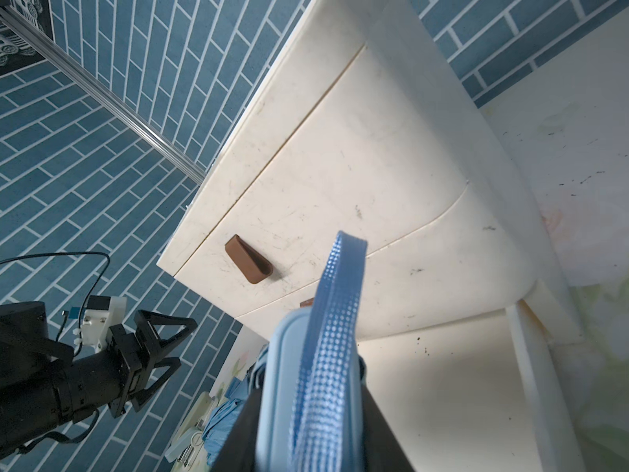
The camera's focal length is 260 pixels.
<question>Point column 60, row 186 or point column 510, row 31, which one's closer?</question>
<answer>Point column 510, row 31</answer>
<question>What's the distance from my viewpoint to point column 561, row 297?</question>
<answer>18.7 centimeters</answer>
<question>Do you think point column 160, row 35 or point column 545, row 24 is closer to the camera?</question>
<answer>Point column 545, row 24</answer>
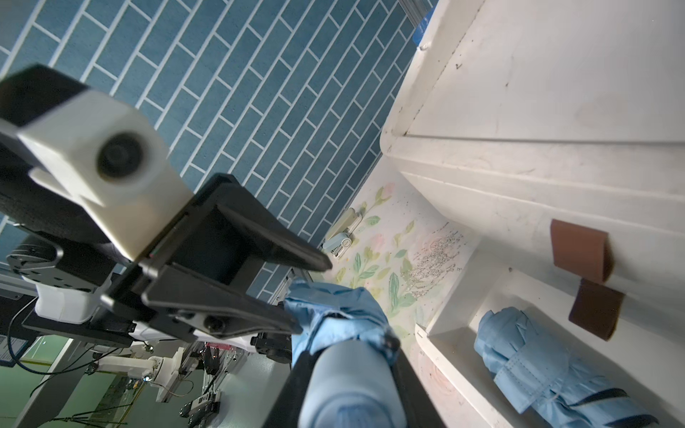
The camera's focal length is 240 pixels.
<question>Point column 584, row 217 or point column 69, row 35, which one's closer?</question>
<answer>Point column 584, row 217</answer>
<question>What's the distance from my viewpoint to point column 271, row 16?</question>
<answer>54.5 centimeters</answer>
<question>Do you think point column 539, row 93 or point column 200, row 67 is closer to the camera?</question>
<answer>Point column 539, row 93</answer>
